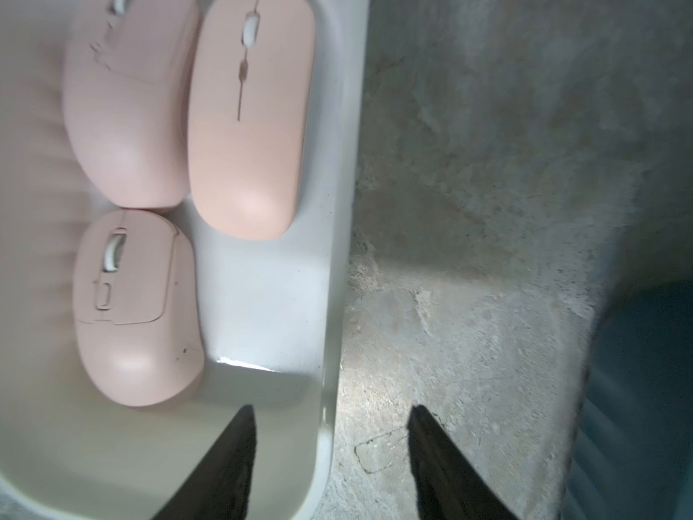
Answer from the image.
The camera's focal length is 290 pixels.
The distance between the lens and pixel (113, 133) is 11.6 cm.
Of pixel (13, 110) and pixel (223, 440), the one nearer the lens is pixel (223, 440).
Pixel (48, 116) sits 13.2 cm from the camera.
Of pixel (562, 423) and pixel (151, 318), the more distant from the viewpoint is pixel (562, 423).
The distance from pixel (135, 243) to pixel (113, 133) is 4.6 cm.
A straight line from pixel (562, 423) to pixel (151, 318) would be 21.7 cm long.
